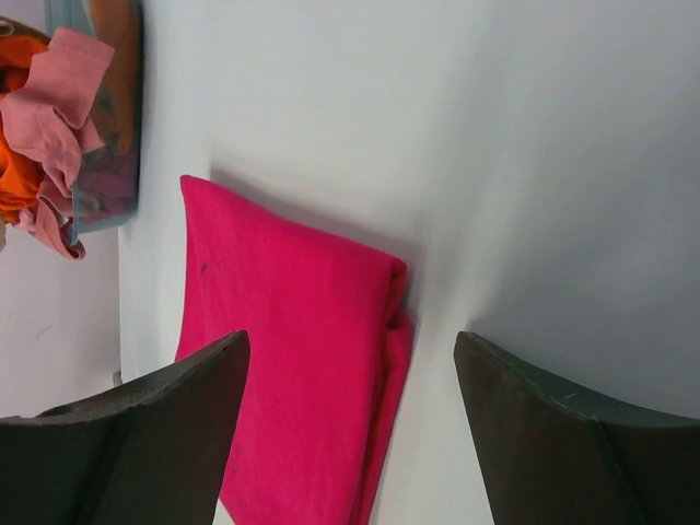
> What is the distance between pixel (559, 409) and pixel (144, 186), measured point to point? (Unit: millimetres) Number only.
536
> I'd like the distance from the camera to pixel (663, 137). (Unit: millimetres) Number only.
106
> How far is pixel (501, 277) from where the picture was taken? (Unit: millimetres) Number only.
147
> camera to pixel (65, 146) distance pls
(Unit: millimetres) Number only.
422
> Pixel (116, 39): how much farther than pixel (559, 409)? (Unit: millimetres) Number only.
361
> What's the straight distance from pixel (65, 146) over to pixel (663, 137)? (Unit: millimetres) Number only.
484
